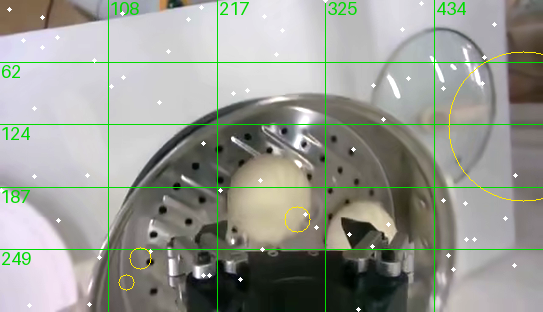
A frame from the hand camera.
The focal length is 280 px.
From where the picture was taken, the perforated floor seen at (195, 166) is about 24.3 centimetres away.
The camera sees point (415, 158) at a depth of 24.2 centimetres.
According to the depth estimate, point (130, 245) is 23.1 centimetres from the camera.
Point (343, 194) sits 29.4 centimetres from the camera.
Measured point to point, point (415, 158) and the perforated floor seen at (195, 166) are 19.1 centimetres apart.
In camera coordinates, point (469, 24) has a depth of 50.7 centimetres.
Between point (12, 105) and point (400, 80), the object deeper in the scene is point (400, 80).
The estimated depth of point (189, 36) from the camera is 36.3 centimetres.
